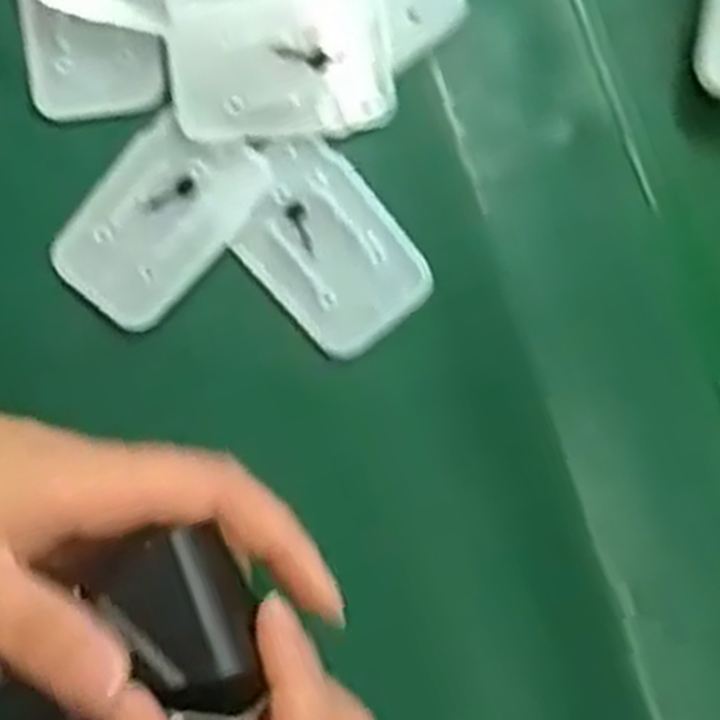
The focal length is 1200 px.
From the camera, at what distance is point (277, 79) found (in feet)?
1.237

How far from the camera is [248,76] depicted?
37.6 cm

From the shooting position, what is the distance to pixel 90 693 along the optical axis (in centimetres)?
27.4

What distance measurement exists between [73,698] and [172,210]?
16.2 centimetres

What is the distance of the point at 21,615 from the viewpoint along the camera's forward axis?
0.282m

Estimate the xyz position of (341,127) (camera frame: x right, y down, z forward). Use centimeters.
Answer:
(-0.6, -7.5, 38.2)

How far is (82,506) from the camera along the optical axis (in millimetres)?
301

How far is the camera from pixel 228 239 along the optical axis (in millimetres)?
373

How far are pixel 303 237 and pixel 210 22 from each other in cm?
7.4

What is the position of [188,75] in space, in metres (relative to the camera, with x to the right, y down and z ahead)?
(-0.055, -0.091, 0.373)

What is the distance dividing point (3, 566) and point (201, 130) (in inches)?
6.12

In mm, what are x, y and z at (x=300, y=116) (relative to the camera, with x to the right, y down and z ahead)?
(-19, -78, 380)

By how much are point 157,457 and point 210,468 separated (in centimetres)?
1.5

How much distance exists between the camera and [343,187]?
14.97 inches

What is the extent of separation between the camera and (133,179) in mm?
374

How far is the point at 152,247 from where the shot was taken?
37.6cm

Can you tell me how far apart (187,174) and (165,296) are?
0.132 feet

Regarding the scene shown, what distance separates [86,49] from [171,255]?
0.076 metres
